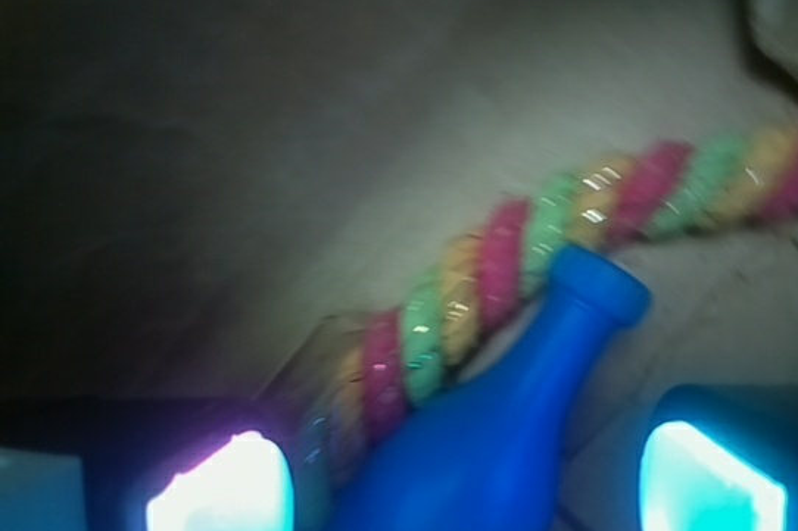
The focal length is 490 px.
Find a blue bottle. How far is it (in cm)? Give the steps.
Pixel: (443, 518)
Opposite edges: (416, 413), (554, 501)
Span in pixels = sqrt((554 - 416)^2 + (501 - 413)^2) = 164 px
Real span: about 2.8 cm
Distance = focal length * real span / span in pixels = 490 * 2.8 / 164 = 8.4 cm
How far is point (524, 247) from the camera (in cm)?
9.2
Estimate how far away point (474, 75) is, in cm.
10.8
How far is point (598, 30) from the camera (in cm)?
10.9
